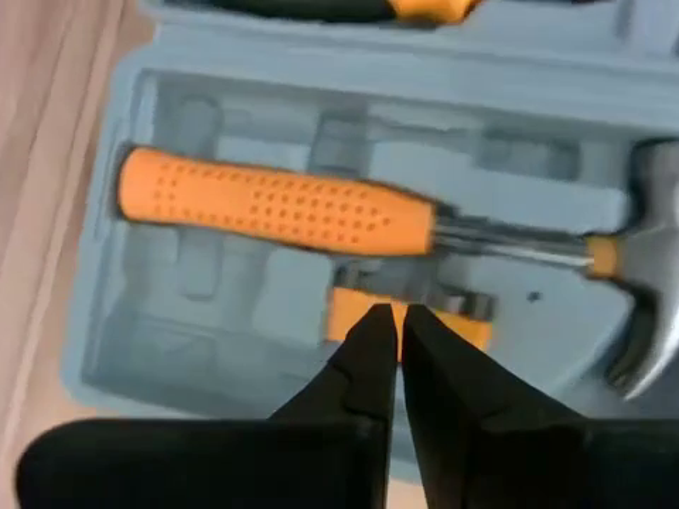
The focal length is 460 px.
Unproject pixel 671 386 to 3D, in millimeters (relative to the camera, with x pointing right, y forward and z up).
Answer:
(97, 128, -39)

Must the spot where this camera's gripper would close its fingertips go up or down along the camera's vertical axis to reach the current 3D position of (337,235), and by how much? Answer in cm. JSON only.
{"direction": "up", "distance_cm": 2.4}

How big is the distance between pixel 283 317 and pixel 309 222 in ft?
0.10

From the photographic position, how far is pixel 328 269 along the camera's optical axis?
5.76 inches

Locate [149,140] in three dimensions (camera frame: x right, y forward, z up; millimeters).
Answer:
(-65, 160, 39)

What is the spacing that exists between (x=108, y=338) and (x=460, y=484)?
13.6 centimetres

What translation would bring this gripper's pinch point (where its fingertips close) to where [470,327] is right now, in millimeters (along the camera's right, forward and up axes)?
(23, 29, -4)

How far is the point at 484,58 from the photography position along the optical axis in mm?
140

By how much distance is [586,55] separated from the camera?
0.14 metres

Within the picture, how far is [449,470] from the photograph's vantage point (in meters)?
0.07

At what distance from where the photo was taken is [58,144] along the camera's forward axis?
0.622 feet

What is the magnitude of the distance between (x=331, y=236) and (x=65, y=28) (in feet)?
0.48

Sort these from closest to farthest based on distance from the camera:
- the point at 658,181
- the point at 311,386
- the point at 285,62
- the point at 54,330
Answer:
the point at 311,386
the point at 658,181
the point at 285,62
the point at 54,330

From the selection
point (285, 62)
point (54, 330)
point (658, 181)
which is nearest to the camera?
point (658, 181)

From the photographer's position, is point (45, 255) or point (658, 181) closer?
point (658, 181)

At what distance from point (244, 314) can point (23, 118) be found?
127mm

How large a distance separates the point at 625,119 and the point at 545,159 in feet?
0.08

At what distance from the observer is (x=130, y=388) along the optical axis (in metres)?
0.16

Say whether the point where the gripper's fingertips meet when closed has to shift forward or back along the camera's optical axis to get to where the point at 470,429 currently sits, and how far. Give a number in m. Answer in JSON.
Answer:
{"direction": "back", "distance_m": 0.050}

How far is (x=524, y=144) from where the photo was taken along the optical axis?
0.14 metres

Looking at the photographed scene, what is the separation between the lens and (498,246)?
13.9cm

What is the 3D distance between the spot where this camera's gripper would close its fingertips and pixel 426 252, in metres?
0.04

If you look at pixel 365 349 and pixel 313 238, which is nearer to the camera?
pixel 365 349

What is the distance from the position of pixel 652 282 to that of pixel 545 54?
0.08 meters

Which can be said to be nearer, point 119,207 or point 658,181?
point 658,181

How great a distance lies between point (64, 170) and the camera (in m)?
0.19

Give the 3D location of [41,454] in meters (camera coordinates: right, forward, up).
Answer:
(-0.023, 0.037, -0.016)
